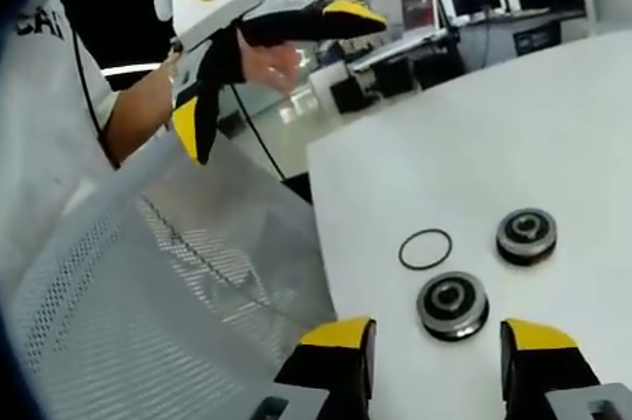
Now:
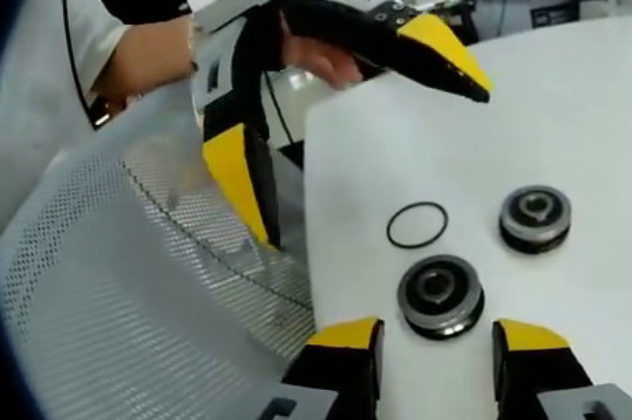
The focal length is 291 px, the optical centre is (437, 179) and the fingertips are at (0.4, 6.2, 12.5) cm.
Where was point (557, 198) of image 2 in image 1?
[544, 218]
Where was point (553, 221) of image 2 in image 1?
[541, 237]
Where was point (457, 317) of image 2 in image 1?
[467, 321]
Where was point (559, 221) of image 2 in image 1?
[547, 237]
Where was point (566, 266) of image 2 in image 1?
[560, 275]
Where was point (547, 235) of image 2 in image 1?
[537, 249]
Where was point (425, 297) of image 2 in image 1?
[439, 306]
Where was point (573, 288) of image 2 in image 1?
[564, 292]
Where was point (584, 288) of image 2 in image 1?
[573, 291]
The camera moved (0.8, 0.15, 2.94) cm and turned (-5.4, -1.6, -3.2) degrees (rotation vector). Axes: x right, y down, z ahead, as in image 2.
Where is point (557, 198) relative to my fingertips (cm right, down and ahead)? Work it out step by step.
Same point in image 1: (544, 218)
Lens distortion: small
Without the rotation = (544, 218) rotated by (5.4, 1.6, 3.2) degrees = (551, 197)
Parallax in x = 551 - 557 = -6 px, too small to triangulate
Depth ~ 16.2 cm
Right of the camera ~ 7.1 cm
Down from the camera ~ 1.1 cm
From the fingertips = (right, down, depth) - fingertips = (7.1, 1.1, 16.2) - (0.4, 6.2, 12.5) = (6.7, -5.1, 3.7) cm
Between the fingers? no
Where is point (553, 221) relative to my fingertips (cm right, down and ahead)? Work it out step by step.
Same point in image 1: (541, 237)
Lens distortion: small
Without the rotation = (541, 237) rotated by (5.4, 1.6, 3.2) degrees = (546, 215)
Parallax in x = 546 - 553 = -7 px, too small to triangulate
Depth ~ 15.2 cm
Right of the camera ~ 6.4 cm
Down from the camera ~ 2.4 cm
From the fingertips = (right, down, depth) - fingertips = (6.4, 2.4, 15.2) - (0.4, 6.2, 12.5) = (6.0, -3.8, 2.7) cm
Between the fingers? no
